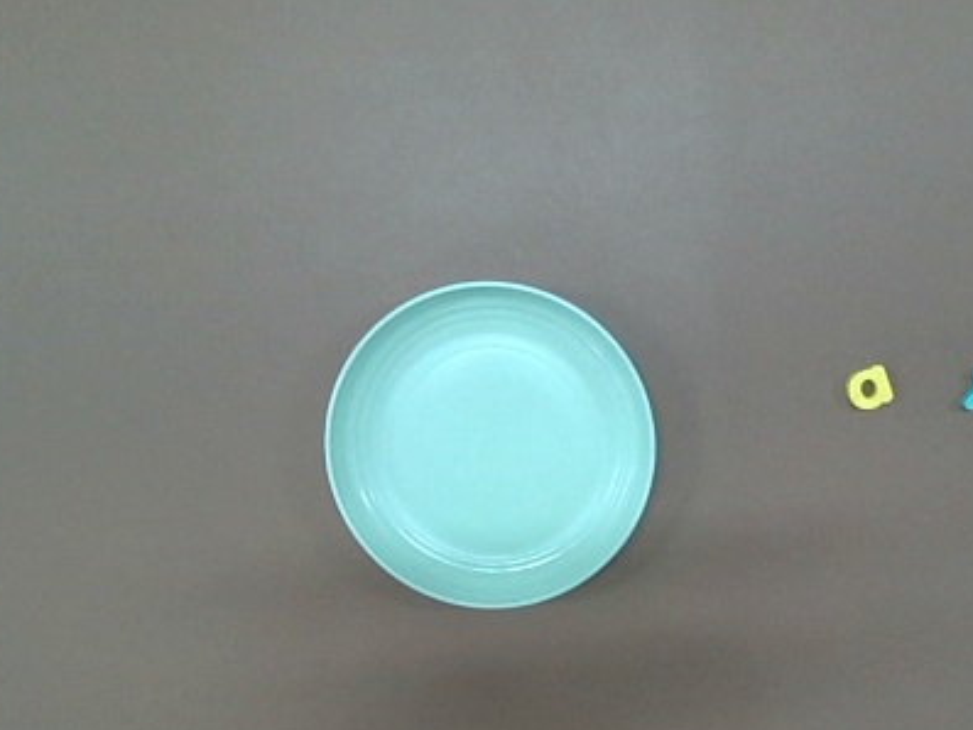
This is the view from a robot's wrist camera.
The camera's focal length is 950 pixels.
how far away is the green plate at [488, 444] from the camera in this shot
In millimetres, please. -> 590 millimetres
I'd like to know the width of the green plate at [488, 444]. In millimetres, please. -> 197 millimetres
